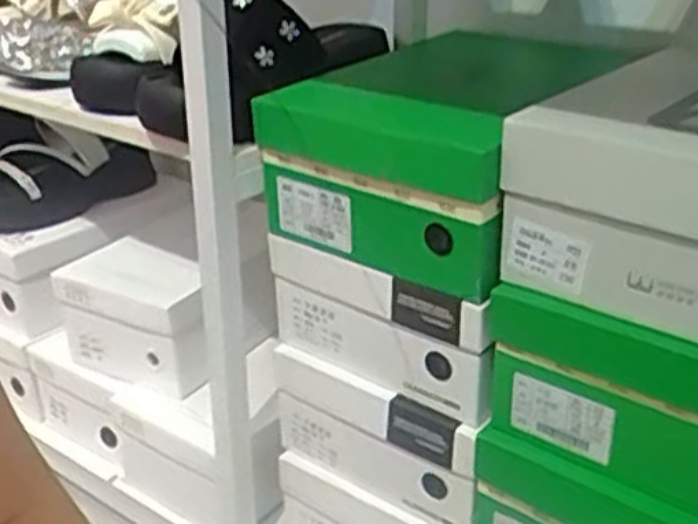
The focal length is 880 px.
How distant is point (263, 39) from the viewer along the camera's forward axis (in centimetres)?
72.7

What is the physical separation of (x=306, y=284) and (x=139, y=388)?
10.90 inches

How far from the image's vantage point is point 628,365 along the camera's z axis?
577mm

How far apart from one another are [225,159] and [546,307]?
272 millimetres

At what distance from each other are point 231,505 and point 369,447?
17.4cm

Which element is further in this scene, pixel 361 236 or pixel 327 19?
pixel 327 19

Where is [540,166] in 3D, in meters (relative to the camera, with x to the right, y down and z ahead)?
(0.123, -0.061, 0.563)

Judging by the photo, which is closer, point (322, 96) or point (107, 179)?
point (322, 96)

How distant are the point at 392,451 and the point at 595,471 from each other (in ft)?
0.597

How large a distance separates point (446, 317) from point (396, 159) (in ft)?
0.410

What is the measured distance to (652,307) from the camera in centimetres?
56.7

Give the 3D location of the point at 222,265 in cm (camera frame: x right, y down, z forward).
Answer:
(-10.4, 0.3, 73.3)

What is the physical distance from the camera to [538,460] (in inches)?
25.47

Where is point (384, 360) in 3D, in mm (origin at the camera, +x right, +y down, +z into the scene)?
(29, 80, 721)

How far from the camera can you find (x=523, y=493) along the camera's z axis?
2.153 ft

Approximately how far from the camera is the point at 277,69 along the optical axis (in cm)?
72.9

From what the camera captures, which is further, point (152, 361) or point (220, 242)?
point (152, 361)

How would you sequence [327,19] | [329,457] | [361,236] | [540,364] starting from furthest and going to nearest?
1. [327,19]
2. [329,457]
3. [361,236]
4. [540,364]

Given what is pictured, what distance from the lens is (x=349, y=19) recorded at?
34.99 inches

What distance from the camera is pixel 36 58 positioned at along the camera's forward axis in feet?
2.884

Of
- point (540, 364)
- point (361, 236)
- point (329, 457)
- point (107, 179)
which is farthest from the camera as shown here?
point (107, 179)

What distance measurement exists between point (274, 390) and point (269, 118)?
261mm

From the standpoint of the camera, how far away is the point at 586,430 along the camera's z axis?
620 mm
